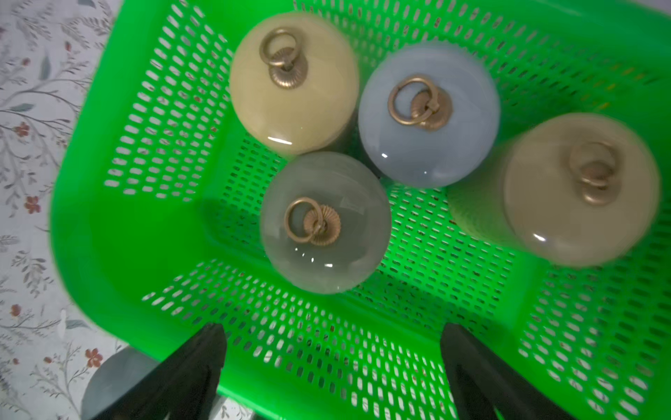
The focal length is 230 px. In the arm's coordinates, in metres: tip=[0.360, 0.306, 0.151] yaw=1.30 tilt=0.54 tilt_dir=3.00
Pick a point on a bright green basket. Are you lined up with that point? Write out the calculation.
Bright green basket: pixel (166, 174)
Where the gripper would land: (338, 307)
Error right in the picture ≈ -0.145 m
Error up in the picture ≈ 0.080 m
Picture right, in the arm's axes = (cos(yaw), sin(yaw)) = (cos(1.30), sin(1.30)) = (0.267, 0.964)
Picture up, in the arm's axes = (-sin(yaw), cos(yaw)) = (-0.964, 0.267)
Move = error right · picture right + error up · picture up = -0.145 · (0.267, 0.964) + 0.080 · (-0.964, 0.267) = (-0.116, -0.118) m
New position = tip + move = (0.360, 0.306) + (-0.116, -0.118) = (0.244, 0.188) m
Distance to move = √((-0.116)² + (-0.118)²) = 0.165 m
Lined up (within 0.02 m)? 0.165 ≥ 0.02, so no
